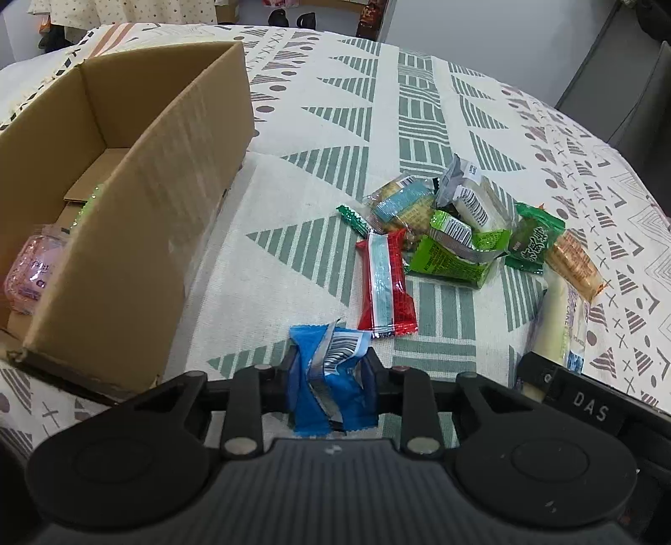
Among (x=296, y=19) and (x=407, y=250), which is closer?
(x=407, y=250)

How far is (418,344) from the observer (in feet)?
0.574

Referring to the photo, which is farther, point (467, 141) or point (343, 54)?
point (343, 54)

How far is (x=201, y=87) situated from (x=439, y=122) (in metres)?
0.271

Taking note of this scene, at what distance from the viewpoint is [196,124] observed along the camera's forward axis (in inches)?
4.78

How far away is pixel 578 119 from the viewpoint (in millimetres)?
937

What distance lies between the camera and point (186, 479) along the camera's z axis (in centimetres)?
4.6

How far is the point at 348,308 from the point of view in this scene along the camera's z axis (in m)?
0.180

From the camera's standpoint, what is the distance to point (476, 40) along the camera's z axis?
0.957 metres

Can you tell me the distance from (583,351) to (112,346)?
25.9cm

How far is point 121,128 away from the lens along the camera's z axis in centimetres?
19.6

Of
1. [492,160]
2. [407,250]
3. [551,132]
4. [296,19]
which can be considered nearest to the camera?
[407,250]

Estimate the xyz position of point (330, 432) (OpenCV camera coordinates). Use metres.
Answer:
(-0.001, 0.069, 0.129)

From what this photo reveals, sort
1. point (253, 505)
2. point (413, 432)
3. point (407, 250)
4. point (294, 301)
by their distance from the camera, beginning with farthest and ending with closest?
point (407, 250)
point (294, 301)
point (413, 432)
point (253, 505)

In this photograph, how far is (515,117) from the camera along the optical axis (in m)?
0.344

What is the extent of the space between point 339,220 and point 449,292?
0.088 metres

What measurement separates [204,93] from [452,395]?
0.163 meters

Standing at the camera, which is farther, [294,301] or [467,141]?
[467,141]

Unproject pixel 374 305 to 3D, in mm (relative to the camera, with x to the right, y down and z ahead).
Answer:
(23, 14, 170)

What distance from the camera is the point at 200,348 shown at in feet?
0.512

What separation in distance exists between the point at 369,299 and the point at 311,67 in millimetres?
321

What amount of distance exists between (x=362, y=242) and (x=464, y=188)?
0.077 metres

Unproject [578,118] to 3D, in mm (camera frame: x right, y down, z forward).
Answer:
(1114, -733, 935)
